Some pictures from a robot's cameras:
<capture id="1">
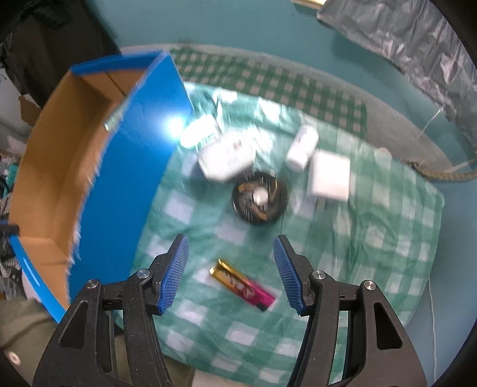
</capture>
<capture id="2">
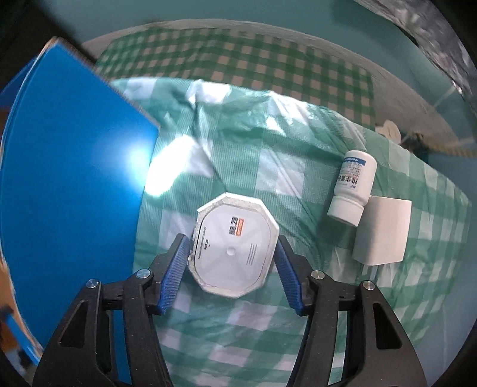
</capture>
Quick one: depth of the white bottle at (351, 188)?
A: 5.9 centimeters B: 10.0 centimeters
B
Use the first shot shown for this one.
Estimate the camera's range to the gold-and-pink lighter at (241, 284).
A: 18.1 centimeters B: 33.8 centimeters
A
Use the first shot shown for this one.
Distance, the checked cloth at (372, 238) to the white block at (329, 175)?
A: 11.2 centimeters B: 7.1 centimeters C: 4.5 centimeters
A
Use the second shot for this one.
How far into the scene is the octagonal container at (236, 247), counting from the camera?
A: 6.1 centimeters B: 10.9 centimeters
B
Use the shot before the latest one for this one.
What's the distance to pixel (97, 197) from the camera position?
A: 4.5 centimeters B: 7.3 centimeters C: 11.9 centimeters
C
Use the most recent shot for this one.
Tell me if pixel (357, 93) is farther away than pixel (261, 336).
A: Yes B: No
A
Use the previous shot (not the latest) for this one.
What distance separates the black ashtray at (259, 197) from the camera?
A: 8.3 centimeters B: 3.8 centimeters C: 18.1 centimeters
C
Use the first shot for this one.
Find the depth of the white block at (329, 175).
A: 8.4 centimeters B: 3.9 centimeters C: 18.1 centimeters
C
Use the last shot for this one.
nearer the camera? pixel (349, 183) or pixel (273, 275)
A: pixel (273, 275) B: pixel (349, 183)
B
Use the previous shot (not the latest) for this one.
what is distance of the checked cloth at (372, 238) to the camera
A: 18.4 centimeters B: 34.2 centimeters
A
